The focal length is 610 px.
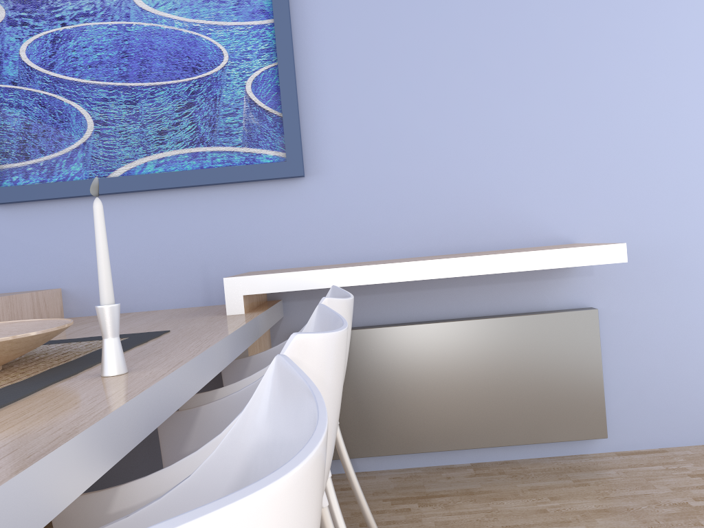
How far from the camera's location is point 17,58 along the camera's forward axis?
2358 mm

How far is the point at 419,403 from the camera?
7.73ft

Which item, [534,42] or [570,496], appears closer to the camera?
[570,496]

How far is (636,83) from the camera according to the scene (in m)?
2.38

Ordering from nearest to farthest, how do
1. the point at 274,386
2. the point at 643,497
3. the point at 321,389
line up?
1. the point at 274,386
2. the point at 321,389
3. the point at 643,497

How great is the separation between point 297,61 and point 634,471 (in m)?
2.00

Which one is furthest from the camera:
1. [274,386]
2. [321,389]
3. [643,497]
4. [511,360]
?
[511,360]

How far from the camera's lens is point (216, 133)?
2.35 m

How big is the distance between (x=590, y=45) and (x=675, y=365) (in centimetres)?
130

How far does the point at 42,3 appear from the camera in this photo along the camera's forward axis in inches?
92.5

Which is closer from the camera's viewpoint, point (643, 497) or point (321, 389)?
point (321, 389)

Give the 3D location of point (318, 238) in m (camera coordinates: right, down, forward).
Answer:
(-0.13, -0.10, 2.42)

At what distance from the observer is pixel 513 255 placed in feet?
6.40

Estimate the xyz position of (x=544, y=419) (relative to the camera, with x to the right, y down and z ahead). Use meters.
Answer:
(0.74, 0.60, 2.35)

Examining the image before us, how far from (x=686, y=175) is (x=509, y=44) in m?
0.86

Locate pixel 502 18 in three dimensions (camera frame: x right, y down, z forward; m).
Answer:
(0.59, -0.96, 2.38)

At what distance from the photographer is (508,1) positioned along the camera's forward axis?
7.81 ft

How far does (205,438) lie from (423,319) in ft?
4.21

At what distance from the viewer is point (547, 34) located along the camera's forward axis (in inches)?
93.8

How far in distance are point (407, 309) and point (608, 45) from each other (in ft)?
4.25

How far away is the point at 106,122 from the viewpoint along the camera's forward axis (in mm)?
2358

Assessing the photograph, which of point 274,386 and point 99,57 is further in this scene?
point 99,57

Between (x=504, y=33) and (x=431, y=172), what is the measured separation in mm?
611
